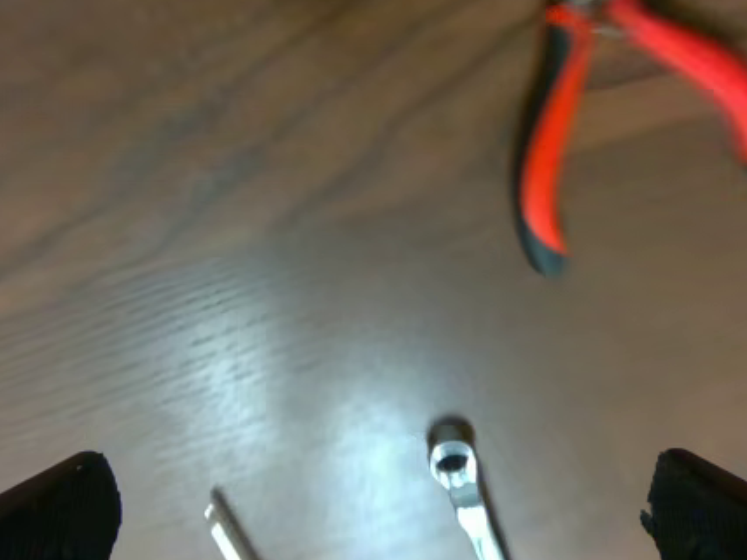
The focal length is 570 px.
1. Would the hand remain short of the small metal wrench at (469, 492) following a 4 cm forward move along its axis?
Yes
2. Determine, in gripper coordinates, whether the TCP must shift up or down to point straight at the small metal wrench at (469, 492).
Down
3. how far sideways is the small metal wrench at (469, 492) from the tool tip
Right by 3.9 cm
